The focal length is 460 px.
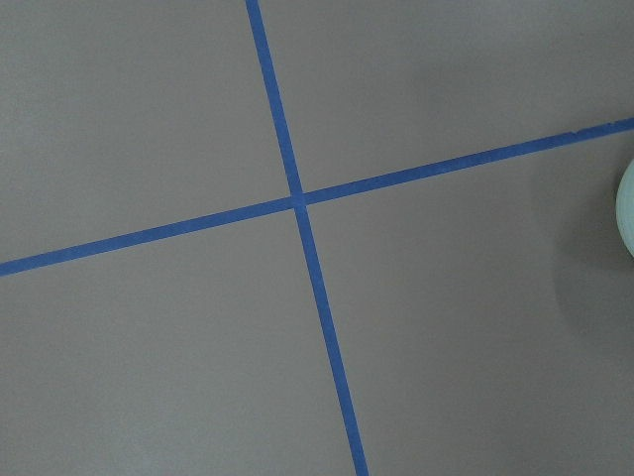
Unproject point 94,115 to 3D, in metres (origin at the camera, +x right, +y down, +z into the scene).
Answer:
(-0.174, -0.098, 0.359)

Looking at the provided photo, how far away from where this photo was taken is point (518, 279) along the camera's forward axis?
37.9 centimetres

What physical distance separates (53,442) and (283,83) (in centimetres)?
33.8

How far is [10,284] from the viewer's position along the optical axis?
1.176 feet

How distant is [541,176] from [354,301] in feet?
0.61

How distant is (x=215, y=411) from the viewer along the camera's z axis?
37.0 cm

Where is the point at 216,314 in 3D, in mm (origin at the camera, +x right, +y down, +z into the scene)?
(-81, 59, 368)

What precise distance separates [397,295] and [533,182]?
5.70 inches

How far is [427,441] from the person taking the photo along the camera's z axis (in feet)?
1.24

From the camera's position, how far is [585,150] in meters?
0.38

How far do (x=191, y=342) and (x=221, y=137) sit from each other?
16.5 centimetres

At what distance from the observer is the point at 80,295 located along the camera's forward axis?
0.36m

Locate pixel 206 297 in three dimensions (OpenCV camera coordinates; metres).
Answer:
(-0.088, 0.045, 0.367)

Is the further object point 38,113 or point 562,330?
point 562,330

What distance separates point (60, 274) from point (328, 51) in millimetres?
275

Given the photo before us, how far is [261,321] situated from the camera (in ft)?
1.21

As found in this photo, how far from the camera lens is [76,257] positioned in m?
0.36

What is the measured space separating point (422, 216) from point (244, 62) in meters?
0.19

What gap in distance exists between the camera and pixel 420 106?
0.37 metres
